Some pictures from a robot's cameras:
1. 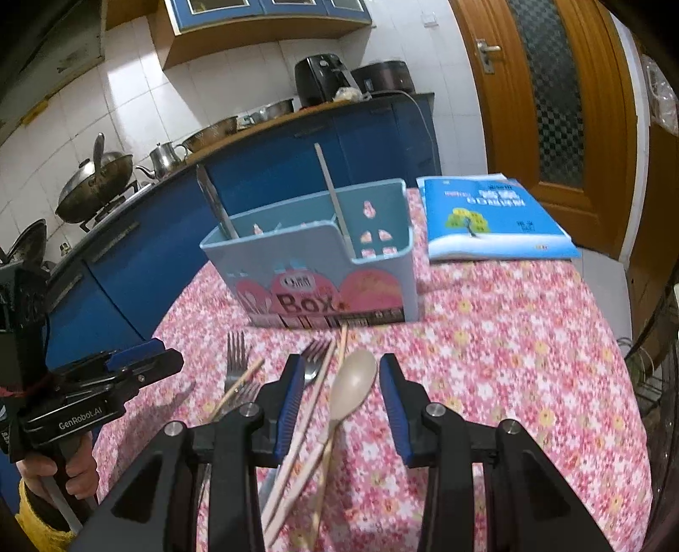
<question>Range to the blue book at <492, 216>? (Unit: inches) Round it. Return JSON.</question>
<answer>{"estimate_in": 12}</answer>
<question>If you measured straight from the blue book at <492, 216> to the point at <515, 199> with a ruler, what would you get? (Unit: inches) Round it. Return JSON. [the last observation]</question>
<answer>{"estimate_in": 4}</answer>
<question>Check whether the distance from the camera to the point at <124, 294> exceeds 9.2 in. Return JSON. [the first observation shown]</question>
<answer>{"estimate": true}</answer>
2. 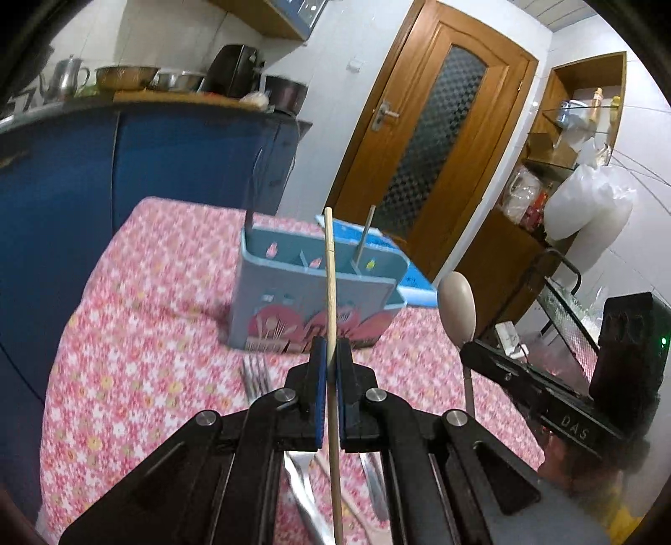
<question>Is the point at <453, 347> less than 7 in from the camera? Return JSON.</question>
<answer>{"estimate": false}</answer>
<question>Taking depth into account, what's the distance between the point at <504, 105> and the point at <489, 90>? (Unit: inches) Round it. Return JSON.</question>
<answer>{"estimate_in": 5}</answer>
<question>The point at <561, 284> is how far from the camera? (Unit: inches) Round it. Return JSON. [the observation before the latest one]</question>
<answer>{"estimate_in": 8}</answer>
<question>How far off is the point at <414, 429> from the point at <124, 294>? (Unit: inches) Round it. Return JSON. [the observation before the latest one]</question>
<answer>{"estimate_in": 27}</answer>
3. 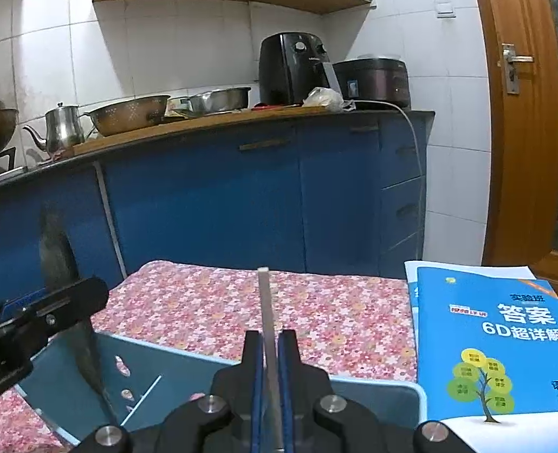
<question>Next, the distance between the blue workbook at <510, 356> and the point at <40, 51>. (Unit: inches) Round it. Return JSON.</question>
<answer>{"estimate_in": 49}</answer>
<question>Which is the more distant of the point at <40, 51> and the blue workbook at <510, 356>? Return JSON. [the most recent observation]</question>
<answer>{"estimate": "point at <40, 51>"}</answer>
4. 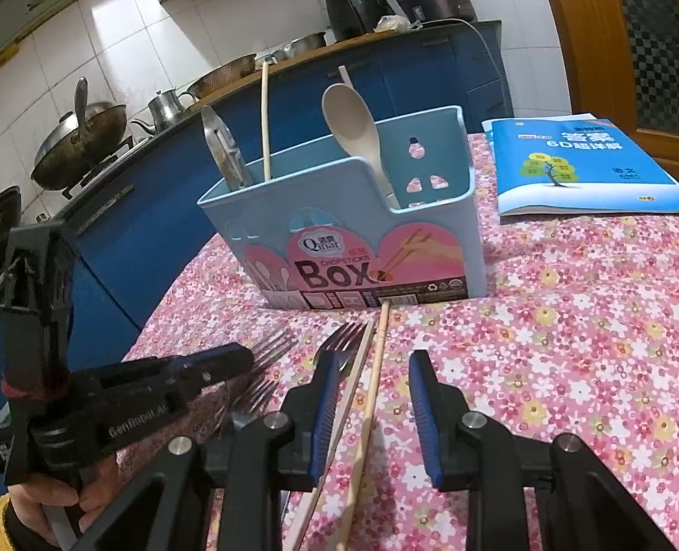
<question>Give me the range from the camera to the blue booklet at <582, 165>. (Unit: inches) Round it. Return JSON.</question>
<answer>{"estimate_in": 10}</answer>
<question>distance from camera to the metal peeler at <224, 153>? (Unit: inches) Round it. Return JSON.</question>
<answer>{"estimate_in": 10}</answer>
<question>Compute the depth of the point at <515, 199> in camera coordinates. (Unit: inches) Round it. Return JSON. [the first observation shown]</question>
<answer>{"estimate_in": 14}</answer>
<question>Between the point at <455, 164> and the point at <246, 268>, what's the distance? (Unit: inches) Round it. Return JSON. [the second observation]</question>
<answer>{"estimate_in": 59}</answer>
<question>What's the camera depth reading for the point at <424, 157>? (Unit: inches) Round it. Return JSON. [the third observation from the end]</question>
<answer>{"estimate_in": 51}</answer>
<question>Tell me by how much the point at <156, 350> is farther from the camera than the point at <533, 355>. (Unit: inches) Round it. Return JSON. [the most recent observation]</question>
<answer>{"estimate_in": 6}</answer>
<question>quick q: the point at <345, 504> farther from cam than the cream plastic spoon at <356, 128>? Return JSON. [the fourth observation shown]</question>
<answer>{"estimate": false}</answer>
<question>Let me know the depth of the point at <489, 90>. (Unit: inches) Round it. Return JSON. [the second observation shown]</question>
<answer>{"estimate_in": 39}</answer>
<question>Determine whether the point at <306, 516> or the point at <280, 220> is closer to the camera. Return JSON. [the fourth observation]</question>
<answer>{"estimate": "point at <306, 516>"}</answer>
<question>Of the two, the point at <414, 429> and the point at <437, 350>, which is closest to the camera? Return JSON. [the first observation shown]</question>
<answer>{"estimate": "point at <414, 429>"}</answer>
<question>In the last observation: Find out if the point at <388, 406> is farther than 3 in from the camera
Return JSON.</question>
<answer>{"estimate": true}</answer>
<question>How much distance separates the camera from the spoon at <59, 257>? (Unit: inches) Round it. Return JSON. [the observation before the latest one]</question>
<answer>{"estimate_in": 6}</answer>
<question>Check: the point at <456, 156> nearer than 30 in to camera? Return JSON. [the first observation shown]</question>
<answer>{"estimate": false}</answer>
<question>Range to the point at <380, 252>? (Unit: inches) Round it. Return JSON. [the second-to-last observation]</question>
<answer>{"estimate_in": 46}</answer>
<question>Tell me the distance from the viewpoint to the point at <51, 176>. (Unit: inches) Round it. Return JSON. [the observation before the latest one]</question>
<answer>{"estimate_in": 18}</answer>
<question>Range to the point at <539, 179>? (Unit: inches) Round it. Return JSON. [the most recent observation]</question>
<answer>{"estimate_in": 10}</answer>
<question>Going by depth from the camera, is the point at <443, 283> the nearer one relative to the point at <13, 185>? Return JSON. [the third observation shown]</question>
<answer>{"estimate": true}</answer>
